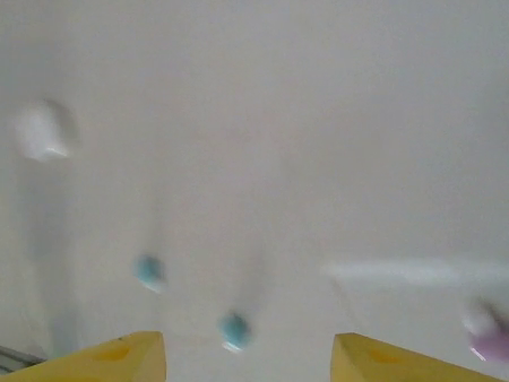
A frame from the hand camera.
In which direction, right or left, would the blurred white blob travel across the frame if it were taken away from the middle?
Left
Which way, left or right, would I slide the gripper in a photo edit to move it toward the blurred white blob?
Left
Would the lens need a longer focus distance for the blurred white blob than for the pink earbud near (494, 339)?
Yes
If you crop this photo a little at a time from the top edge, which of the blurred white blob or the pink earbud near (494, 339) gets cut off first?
The blurred white blob
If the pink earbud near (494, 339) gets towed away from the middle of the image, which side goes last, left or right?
Left
